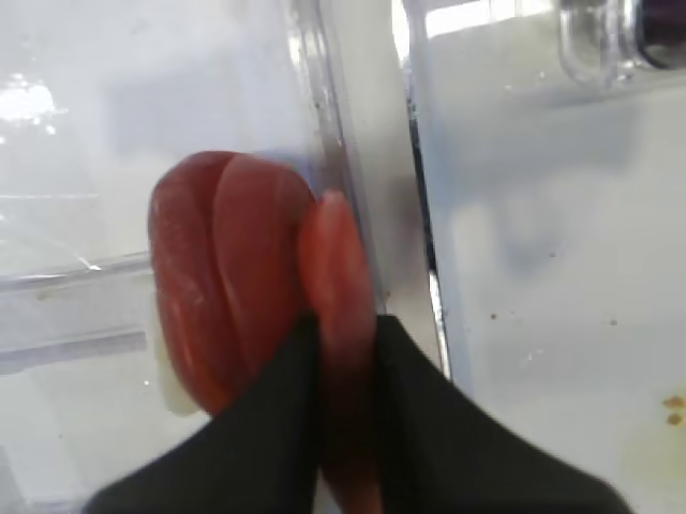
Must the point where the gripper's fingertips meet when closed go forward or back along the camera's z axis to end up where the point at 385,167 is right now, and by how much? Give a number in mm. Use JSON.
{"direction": "forward", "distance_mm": 62}

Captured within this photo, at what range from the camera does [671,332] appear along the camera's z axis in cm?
18.9

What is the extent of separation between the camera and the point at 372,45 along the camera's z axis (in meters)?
0.173

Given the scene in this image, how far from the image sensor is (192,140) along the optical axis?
18.6cm

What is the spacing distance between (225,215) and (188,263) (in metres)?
0.015

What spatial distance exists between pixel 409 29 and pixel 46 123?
13.1 cm

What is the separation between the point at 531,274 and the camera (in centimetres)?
18.7

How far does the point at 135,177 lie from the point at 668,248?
0.618 ft

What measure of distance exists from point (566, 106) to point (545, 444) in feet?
0.417

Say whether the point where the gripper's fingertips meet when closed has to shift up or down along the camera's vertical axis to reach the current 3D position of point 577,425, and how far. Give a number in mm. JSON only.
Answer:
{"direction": "down", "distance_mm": 45}

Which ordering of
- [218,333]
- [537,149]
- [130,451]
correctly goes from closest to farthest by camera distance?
[218,333]
[537,149]
[130,451]

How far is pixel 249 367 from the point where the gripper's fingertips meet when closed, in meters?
0.025

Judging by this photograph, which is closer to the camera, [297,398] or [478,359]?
[297,398]

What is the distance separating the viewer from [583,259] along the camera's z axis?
184mm

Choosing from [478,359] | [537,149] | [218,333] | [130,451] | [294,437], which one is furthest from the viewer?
[130,451]

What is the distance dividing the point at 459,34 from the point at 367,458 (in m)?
0.129

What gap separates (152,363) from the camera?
20.9cm

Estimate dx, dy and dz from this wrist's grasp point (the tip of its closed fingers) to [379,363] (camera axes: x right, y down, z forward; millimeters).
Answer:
(6, -4, -24)

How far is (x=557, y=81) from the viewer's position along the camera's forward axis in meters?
0.170

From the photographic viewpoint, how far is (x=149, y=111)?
0.605 ft

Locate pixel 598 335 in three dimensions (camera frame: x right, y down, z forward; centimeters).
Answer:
(9.2, 3.7, 19.1)

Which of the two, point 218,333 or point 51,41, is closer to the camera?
point 218,333

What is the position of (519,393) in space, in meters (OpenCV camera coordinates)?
(0.066, 0.061, 0.199)

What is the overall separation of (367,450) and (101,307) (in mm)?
140

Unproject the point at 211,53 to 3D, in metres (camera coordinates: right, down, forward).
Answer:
(-0.045, -0.060, 0.178)

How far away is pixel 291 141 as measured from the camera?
0.184 m

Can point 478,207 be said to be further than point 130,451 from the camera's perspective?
No
